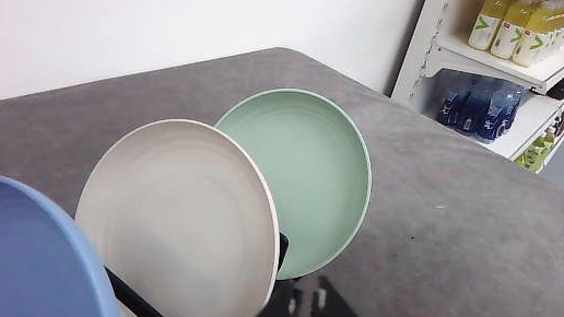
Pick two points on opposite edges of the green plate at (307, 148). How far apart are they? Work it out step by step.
True size ≈ 19.5 cm
Opposite edges: (273, 91), (338, 253)
Size in pixels = sqrt((338 - 273)^2 + (253 - 91)^2) = 175 px
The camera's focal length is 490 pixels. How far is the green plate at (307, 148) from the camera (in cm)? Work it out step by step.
Depth = focal length * true size / size in pixels = 490 * 19.5 / 175 = 54.6 cm
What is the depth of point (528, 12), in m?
1.57
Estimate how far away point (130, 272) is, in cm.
44.7
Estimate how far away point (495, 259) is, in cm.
66.9
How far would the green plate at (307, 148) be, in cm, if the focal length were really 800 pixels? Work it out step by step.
Depth = focal length * true size / size in pixels = 800 * 19.5 / 175 = 89.1 cm
